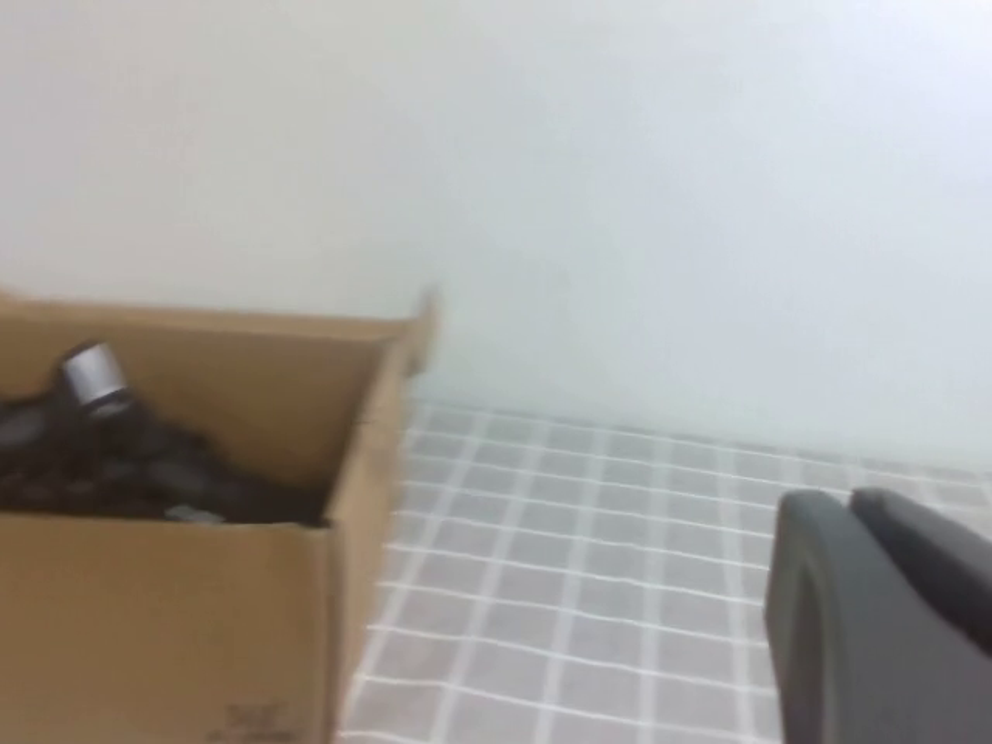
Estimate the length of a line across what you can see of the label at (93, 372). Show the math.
Physical span ≈ 2.6 cm
Edge pixels: (84, 351), (103, 395)
Span in pixels = √((103 - 84)² + (395 - 351)²) = 48 px
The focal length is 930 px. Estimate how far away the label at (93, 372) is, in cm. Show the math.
Distance = focal length × physical span / span in pixels = 930 × 2.6 / 48 = 50.4 cm
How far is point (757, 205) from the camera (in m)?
0.644
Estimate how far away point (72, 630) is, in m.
0.387
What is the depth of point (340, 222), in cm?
70.6
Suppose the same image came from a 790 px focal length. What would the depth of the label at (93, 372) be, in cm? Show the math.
Distance = focal length × physical span / span in pixels = 790 × 2.6 / 48 = 42.8 cm
